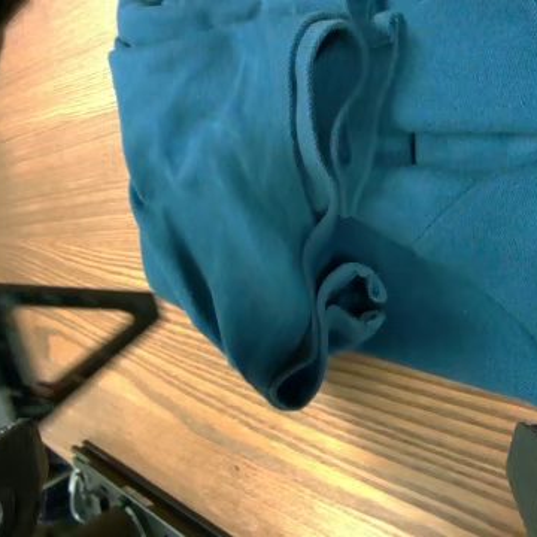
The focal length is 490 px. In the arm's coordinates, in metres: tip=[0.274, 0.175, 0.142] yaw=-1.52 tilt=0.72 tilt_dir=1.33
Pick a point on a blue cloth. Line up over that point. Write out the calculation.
Blue cloth: pixel (449, 185)
Spot straight below the gripper: (505, 292)
Offset right in the picture ~ -0.026 m
Offset up in the picture ~ 0.041 m
Picture right, in the arm's axes = (cos(yaw), sin(yaw)) = (cos(-1.52), sin(-1.52)) = (0.051, -0.999)
Picture up, in the arm's axes = (-sin(yaw), cos(yaw)) = (0.999, 0.051)
Move = offset right * picture right + offset up * picture up = -0.026 * (0.051, -0.999) + 0.041 * (0.999, 0.051) = (0.040, 0.028) m
New position = tip + move = (0.274, 0.175) + (0.040, 0.028) = (0.314, 0.203) m
Length of the move = sqrt(0.040**2 + 0.028**2) = 0.049 m
Already lined up (within 0.02 m)? 0.049 >= 0.02, so no
